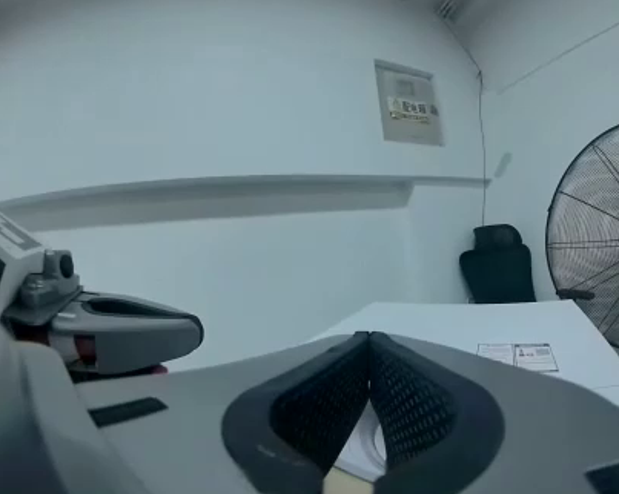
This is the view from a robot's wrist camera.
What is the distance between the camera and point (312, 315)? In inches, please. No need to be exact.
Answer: About 47 in from the camera.
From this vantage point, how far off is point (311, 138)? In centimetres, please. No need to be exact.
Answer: 104 cm, roughly.
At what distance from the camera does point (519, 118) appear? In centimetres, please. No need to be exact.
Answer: Roughly 95 cm.
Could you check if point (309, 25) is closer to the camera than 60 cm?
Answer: no
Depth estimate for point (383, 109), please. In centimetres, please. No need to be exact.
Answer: I'd estimate 113 cm.
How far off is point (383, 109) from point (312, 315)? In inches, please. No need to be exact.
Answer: Straight line: 47 in.
